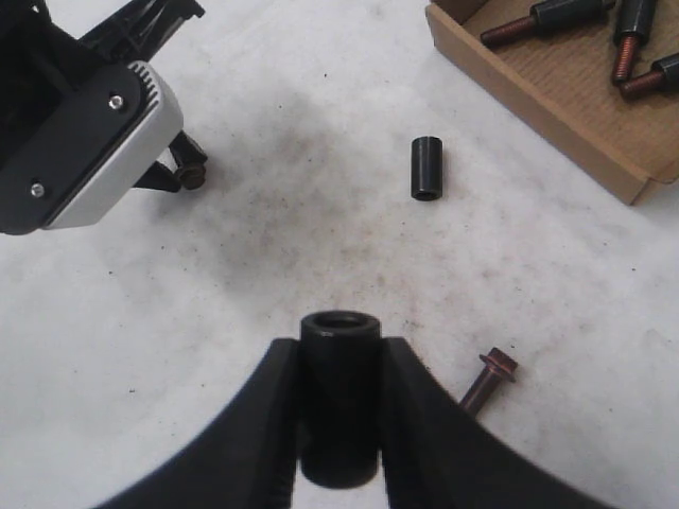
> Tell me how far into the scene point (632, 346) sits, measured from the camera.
around 10.1 inches
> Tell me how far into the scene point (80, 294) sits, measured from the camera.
around 13.6 inches
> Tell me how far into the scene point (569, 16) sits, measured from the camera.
around 11.7 inches
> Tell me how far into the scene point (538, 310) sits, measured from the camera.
around 10.7 inches
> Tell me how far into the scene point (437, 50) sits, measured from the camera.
around 12.9 inches
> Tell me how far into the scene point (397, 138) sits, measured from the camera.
around 12.5 inches
